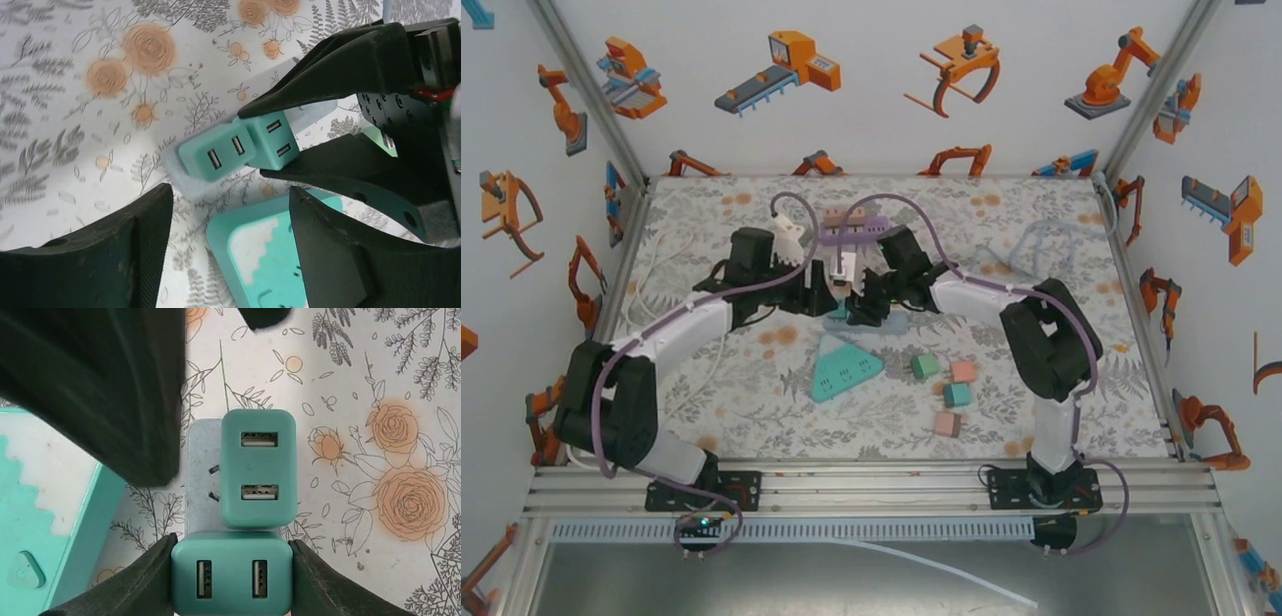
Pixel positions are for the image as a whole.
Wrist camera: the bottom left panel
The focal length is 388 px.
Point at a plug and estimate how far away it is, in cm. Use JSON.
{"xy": [232, 574], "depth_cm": 12.4}
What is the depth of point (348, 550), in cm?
20.5
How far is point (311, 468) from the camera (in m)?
0.206
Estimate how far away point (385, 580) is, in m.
0.205
